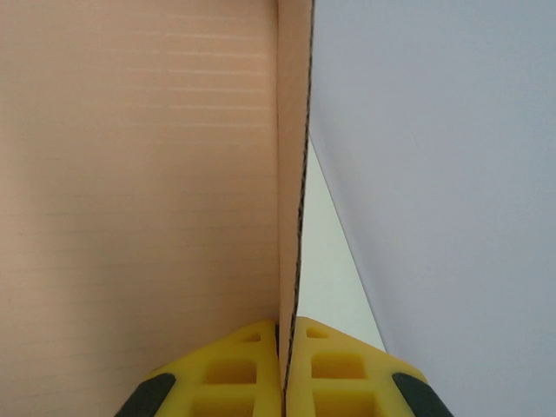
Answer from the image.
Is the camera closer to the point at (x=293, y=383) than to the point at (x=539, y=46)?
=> Yep.
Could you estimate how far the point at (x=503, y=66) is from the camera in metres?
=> 0.357 meters.
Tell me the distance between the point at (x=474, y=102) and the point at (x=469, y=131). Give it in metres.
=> 0.031 meters.
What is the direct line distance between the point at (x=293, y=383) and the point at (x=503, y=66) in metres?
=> 0.421 meters.
